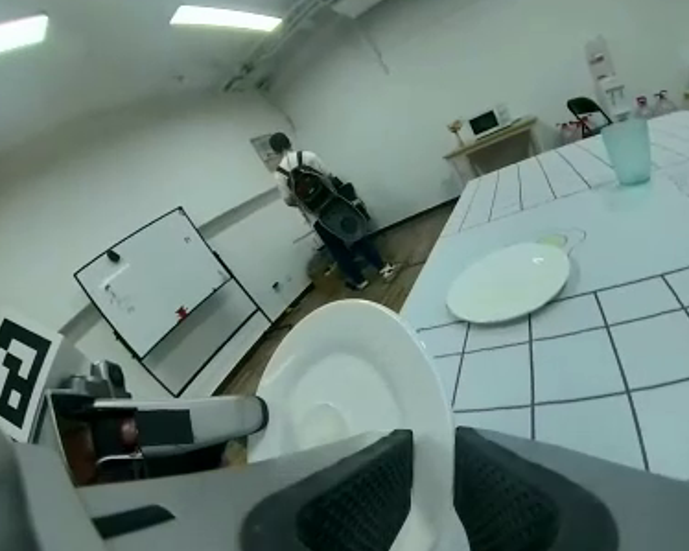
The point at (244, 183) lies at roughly 358 cm from the camera.
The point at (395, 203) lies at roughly 413 cm from the camera.
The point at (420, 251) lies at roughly 283 cm from the camera.
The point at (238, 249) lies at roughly 335 cm from the camera.
